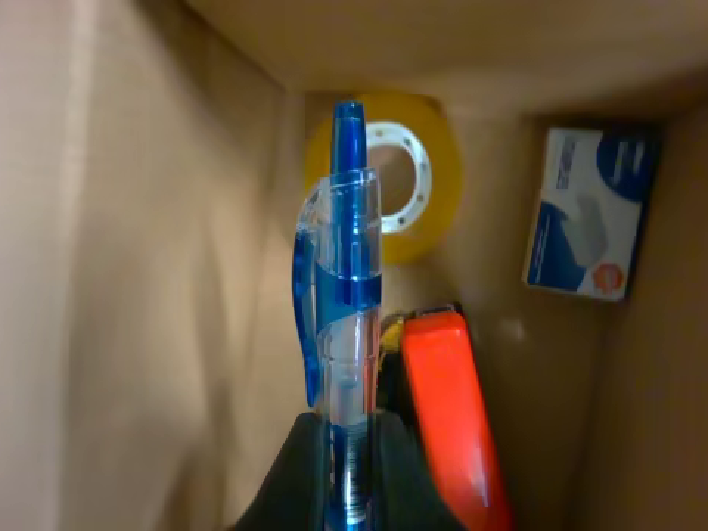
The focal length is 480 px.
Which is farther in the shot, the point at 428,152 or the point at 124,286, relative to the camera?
the point at 428,152

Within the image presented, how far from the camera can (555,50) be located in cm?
11.0

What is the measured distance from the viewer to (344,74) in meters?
0.149

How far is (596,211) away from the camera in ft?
0.487

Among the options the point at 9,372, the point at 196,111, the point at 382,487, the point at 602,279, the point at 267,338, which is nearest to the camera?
the point at 382,487

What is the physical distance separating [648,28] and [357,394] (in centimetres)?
9.1

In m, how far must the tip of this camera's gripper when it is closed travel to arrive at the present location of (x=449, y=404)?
0.053

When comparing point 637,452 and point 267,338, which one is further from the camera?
point 267,338

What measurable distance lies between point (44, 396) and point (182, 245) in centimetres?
5.0

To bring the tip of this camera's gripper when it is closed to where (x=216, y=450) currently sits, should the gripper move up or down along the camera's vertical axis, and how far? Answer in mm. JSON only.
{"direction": "down", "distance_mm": 35}

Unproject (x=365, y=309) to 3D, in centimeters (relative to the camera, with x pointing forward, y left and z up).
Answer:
(8.0, -0.2, -0.7)

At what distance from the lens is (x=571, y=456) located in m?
0.173

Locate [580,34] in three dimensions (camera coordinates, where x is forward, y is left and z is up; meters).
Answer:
(0.101, -0.048, 0.049)

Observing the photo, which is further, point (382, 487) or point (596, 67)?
point (596, 67)

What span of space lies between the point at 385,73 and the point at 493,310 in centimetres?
9.0

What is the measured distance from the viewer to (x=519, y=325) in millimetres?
172

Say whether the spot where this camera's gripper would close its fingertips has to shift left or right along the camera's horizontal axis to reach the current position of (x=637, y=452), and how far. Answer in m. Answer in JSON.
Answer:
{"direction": "right", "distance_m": 0.080}

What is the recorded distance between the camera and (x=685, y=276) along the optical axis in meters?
0.121

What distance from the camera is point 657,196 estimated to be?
5.61 inches

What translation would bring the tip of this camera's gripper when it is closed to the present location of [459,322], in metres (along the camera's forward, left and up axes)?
(0.043, -0.032, 0.018)

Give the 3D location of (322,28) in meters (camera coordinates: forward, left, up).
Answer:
(0.119, 0.008, 0.059)

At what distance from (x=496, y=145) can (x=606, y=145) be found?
0.034 m

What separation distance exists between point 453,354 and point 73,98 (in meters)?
0.111

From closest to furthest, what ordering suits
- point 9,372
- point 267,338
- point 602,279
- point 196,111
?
point 9,372 → point 196,111 → point 602,279 → point 267,338

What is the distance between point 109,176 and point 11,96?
0.081 ft

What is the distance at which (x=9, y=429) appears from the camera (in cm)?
10.5

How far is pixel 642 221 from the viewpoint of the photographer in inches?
5.82
